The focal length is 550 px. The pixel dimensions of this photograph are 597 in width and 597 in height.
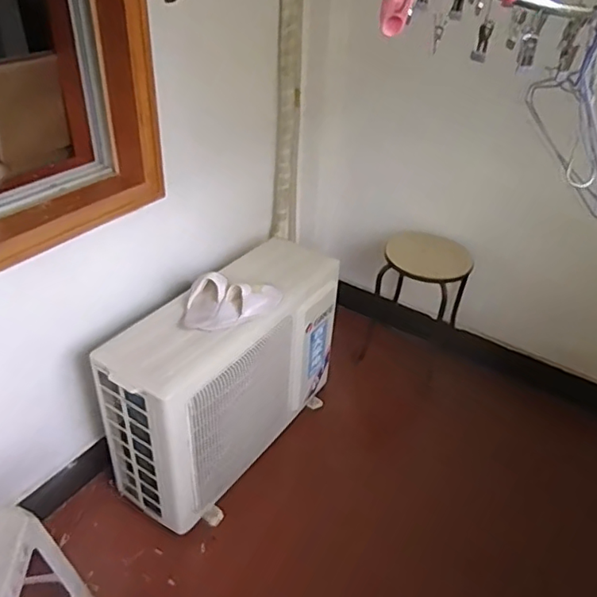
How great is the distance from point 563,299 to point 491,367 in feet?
1.188

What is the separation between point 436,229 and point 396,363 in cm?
53.6

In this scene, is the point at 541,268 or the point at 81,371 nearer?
the point at 81,371

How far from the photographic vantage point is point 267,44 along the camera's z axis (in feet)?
5.410

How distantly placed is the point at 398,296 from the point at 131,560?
4.331 feet

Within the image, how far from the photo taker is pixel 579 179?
2.492 ft

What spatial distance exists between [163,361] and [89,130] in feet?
2.178

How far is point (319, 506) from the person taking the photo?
169.6cm

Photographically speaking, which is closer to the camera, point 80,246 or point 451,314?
point 80,246

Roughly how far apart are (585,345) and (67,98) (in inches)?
74.75

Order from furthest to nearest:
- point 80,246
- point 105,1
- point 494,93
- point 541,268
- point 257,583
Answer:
point 541,268
point 494,93
point 257,583
point 80,246
point 105,1

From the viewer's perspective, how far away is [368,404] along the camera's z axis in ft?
6.711

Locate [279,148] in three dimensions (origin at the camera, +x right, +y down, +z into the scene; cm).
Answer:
(-6.5, -50.2, 184.0)

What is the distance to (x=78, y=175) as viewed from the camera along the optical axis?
143.5 cm

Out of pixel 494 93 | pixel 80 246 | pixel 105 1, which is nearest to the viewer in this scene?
pixel 105 1

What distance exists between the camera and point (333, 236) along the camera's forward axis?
2.207 metres

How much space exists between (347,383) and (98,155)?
1.167 meters

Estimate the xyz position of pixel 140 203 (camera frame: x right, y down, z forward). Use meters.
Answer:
(-0.411, -0.247, 1.438)

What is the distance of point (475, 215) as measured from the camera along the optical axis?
2035mm

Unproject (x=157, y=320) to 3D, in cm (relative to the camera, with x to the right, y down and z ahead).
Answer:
(-36.1, 5.6, 141.3)

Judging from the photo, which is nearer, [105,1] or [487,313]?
[105,1]

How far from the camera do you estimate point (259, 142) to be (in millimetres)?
1825

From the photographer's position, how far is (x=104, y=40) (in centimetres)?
127.6
